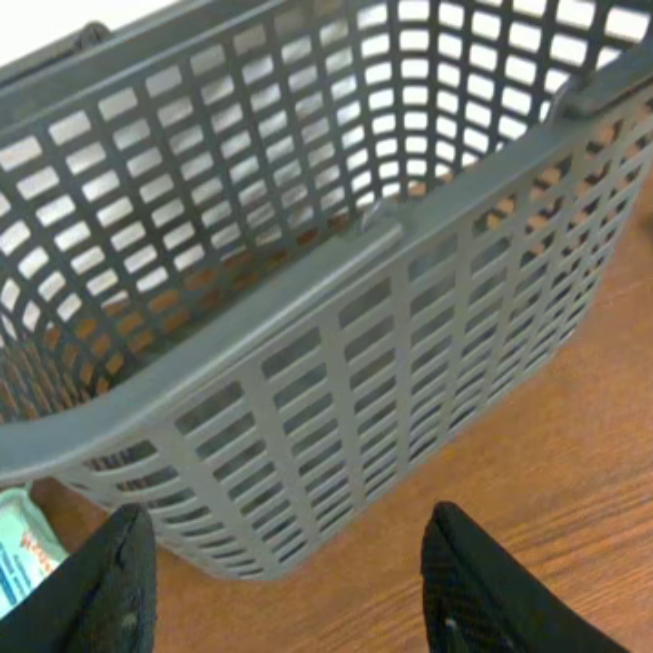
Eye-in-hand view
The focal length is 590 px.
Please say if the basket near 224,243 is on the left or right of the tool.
left
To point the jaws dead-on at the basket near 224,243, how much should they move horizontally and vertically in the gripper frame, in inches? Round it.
3in left and 3in down
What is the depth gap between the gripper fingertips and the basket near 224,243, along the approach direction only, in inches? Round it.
15in
